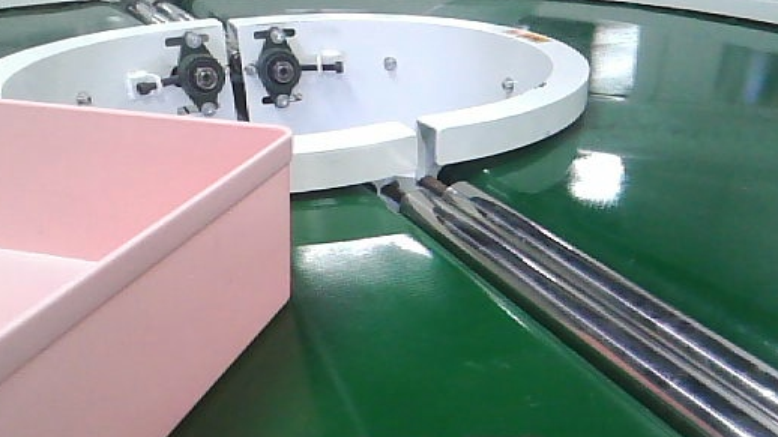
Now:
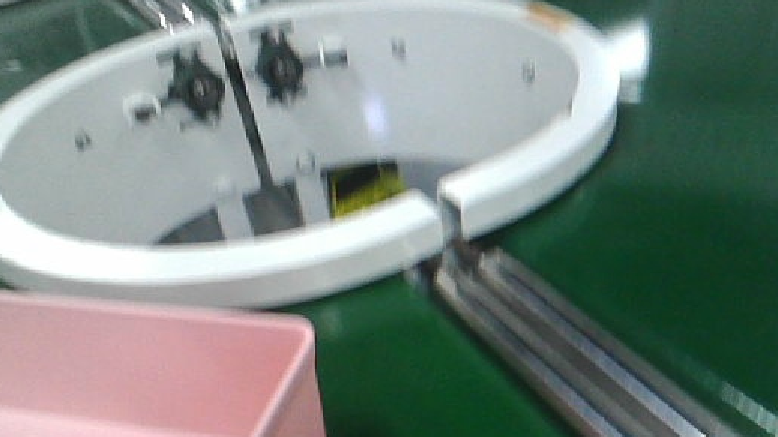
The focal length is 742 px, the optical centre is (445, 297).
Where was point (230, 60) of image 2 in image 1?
[233, 55]
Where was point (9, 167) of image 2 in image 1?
[11, 92]
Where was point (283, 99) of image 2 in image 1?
[277, 103]
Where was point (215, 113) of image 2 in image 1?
[212, 104]
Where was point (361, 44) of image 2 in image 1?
[356, 57]
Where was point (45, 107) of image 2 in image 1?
[53, 59]
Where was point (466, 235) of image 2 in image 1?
[438, 160]
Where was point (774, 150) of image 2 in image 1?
[728, 137]
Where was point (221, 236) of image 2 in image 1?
hidden
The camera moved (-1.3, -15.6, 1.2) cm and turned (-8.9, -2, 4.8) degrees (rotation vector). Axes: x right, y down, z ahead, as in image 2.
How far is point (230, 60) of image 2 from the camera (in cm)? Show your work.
Match in image 1: (233, 55)
Lens distortion: small
Without the rotation = (233, 55) rotated by (8.9, 2, -4.8) degrees = (223, -58)
Parallax in y = -58 - 60 = -118 px
Pixels from centre = -58 - 297 = -355 px
Depth = (focal length · move down - pixels from centre · move ahead) / parallax = (742 · (-15.6) - (-355) · 1.2) / (-118) = (-11575.2 - (-426)) / (-118) = -11149.2 / (-118) = 94.5 cm
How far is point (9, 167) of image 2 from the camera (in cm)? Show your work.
Match in image 1: (11, 92)
Lens distortion: small
Without the rotation = (11, 92) rotated by (8.9, 2, -4.8) degrees = (2, 5)
Parallax in y = 5 - 167 = -162 px
Pixels from centre = 5 - 297 = -292 px
Depth = (focal length · move down - pixels from centre · move ahead) / parallax = (742 · (-15.6) - (-292) · 1.2) / (-162) = (-11575.2 - (-350.4)) / (-162) = -11224.8 / (-162) = 69.3 cm
